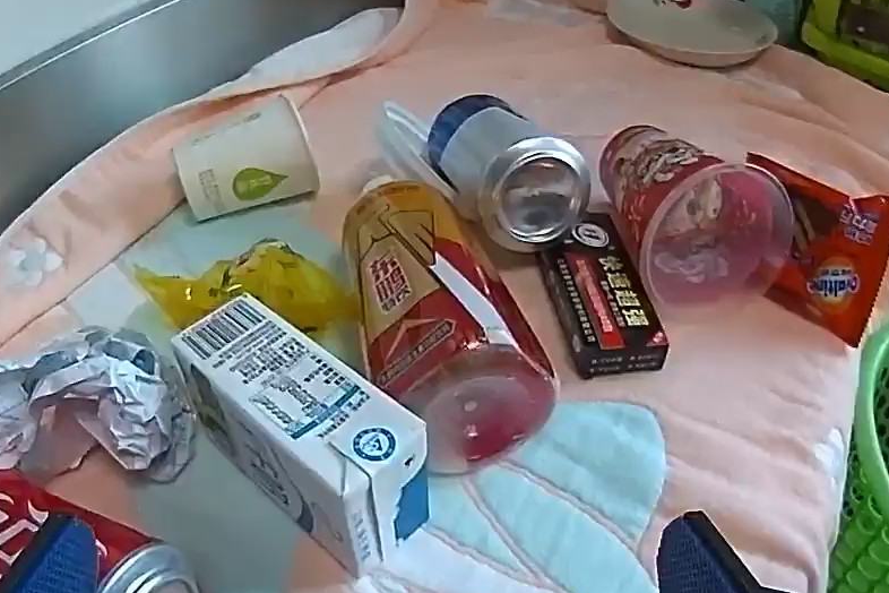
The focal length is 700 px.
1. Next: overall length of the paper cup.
0.083 meters
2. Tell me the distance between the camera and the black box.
0.330 meters
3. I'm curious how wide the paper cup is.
0.057 meters
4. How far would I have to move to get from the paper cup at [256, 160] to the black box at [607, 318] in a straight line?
0.232 meters
